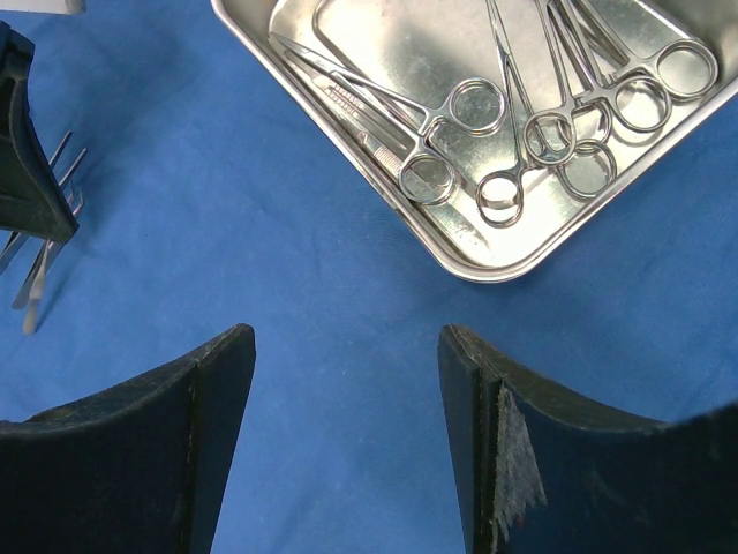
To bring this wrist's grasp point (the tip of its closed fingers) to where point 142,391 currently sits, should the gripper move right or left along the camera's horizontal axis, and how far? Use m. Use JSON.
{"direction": "left", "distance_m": 0.036}

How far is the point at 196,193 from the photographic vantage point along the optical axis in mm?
299

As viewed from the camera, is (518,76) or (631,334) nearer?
(631,334)

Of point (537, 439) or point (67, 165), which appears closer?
point (537, 439)

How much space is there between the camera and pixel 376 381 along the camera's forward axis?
0.818 feet

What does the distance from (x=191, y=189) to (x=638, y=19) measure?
269 mm

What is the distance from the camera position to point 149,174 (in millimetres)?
314

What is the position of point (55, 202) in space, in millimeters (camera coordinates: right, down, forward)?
(-197, -49, 282)

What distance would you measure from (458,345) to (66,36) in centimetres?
40.6

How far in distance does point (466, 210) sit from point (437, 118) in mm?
53

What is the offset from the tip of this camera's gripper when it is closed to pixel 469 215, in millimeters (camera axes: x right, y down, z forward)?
(60, -51, 88)

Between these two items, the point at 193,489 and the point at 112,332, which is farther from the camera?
the point at 112,332

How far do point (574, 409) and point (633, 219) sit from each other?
0.554ft

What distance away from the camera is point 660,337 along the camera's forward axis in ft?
0.664

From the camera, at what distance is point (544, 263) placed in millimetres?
222

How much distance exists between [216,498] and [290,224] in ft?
0.610

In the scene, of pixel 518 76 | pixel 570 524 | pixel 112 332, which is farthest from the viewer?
pixel 112 332

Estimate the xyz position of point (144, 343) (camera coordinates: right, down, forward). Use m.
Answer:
(-0.153, 0.042, 0.307)

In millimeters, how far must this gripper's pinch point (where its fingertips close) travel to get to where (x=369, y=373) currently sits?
107

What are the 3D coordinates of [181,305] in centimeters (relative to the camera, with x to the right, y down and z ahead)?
(-12.4, 1.6, 29.9)

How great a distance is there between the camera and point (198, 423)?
9.9cm

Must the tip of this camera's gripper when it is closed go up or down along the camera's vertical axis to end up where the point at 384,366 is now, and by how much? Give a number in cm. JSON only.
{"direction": "down", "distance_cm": 3.0}

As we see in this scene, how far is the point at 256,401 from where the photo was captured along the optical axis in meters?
0.275

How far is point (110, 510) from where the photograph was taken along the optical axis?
0.214ft

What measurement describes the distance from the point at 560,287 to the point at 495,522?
6.04 inches

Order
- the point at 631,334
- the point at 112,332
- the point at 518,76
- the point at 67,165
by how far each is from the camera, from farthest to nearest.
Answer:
1. the point at 67,165
2. the point at 112,332
3. the point at 518,76
4. the point at 631,334

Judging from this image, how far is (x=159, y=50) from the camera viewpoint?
1.040 feet
